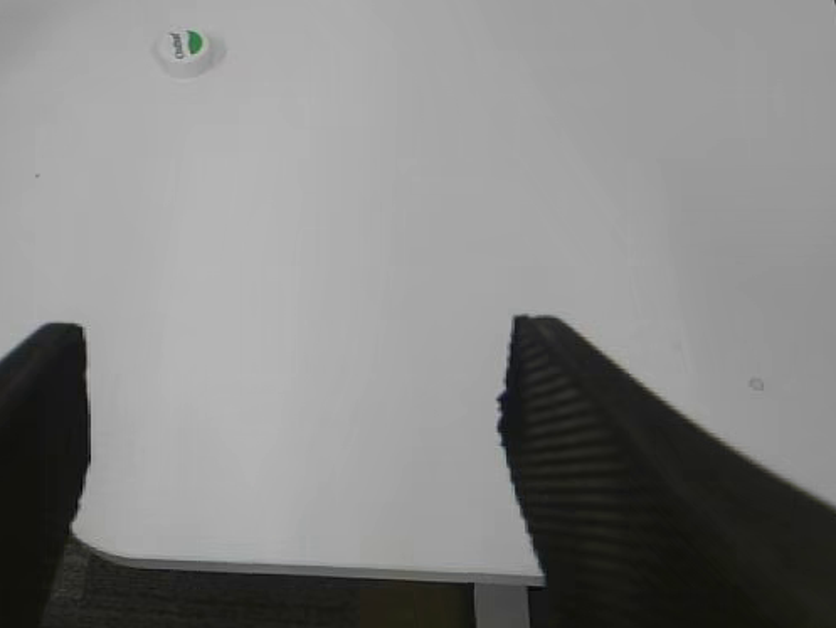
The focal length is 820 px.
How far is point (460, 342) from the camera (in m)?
0.38
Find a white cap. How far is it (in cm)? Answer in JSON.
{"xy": [184, 53], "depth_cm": 46.8}
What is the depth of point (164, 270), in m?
0.40
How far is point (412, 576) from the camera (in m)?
0.32
